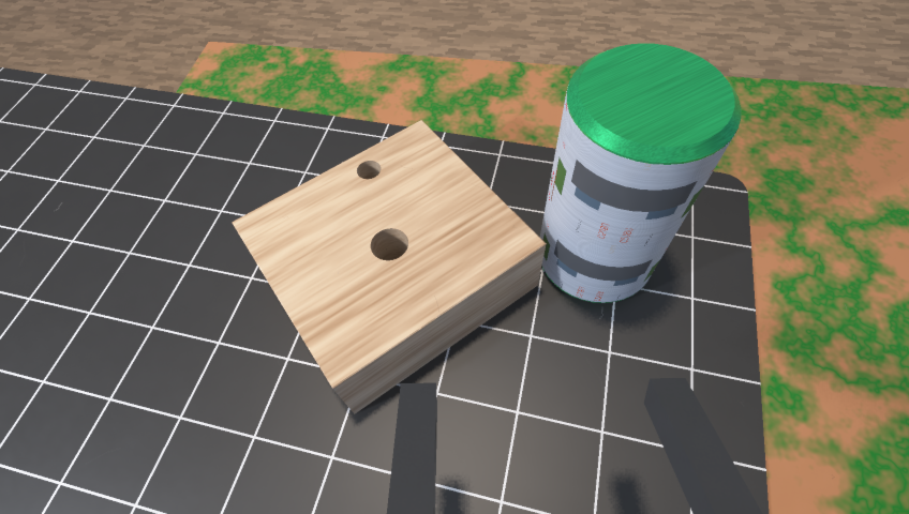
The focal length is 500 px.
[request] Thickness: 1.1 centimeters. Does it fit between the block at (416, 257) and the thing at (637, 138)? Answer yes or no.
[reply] no
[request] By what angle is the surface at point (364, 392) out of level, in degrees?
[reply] roughly 90 degrees
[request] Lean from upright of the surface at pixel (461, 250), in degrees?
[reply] roughly 90 degrees
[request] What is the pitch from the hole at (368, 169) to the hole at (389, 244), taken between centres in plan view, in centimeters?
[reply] roughly 5.2 centimeters
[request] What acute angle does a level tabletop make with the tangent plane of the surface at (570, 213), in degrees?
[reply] roughly 90 degrees
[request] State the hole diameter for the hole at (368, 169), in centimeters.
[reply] roughly 1.4 centimeters
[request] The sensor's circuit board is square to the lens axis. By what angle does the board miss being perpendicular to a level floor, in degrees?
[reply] roughly 59 degrees
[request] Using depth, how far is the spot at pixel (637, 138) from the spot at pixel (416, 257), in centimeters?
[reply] roughly 11.7 centimeters
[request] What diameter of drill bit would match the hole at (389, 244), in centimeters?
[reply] roughly 1.9 centimeters
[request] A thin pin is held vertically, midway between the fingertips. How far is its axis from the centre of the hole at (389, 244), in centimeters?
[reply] roughly 11.1 centimeters
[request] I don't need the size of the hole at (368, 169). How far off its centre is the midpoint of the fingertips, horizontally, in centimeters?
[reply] roughly 16.1 centimeters
